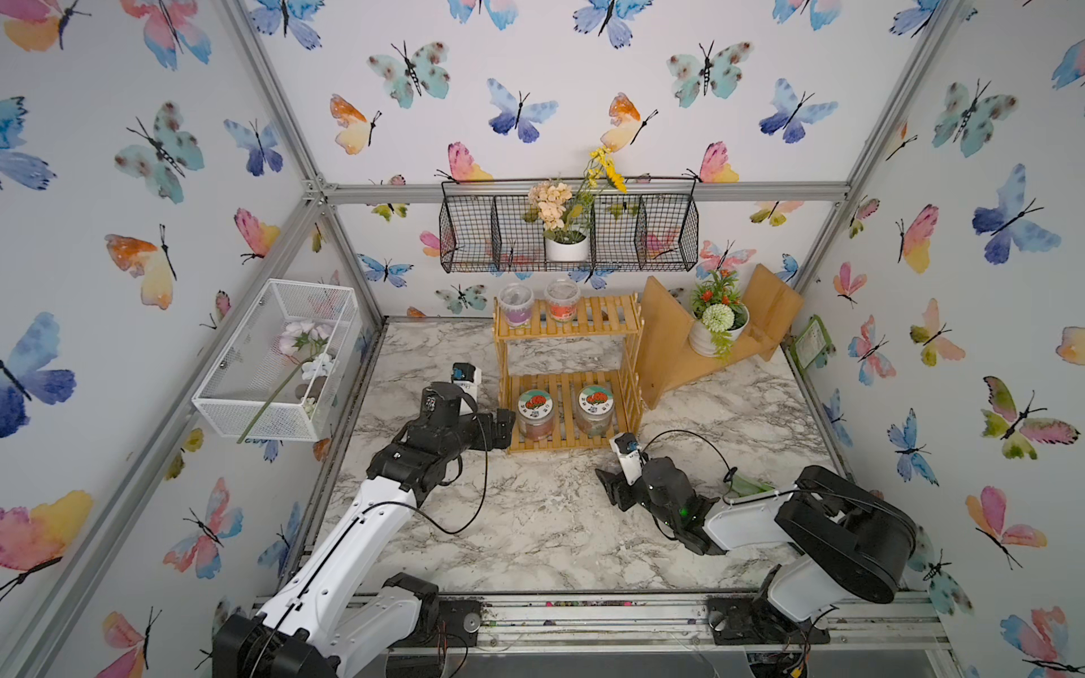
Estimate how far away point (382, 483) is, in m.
0.53
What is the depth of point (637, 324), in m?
0.84
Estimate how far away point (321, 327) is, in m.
0.76
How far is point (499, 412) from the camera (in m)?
0.72
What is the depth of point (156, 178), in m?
0.62
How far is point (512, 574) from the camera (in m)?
0.81
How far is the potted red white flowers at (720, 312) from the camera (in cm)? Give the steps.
Physical span ~ 20.1 cm
Edges: (717, 356), (724, 268)
Apparent span = sqrt((724 - 717)**2 + (356 - 268)**2) = 88 px
Focal length ~ 430 px
Distance = focal length * physical span / apparent span = 430 * 20.1 / 88 = 98.2 cm
